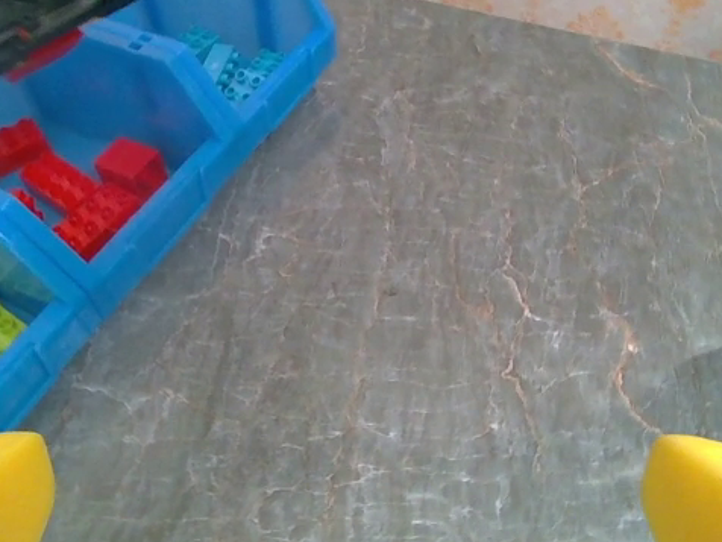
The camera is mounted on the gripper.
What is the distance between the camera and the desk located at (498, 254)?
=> 426 mm
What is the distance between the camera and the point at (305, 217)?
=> 447 mm
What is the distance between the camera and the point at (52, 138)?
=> 495 mm
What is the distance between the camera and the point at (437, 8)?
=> 612 mm
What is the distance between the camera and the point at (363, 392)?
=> 365 mm
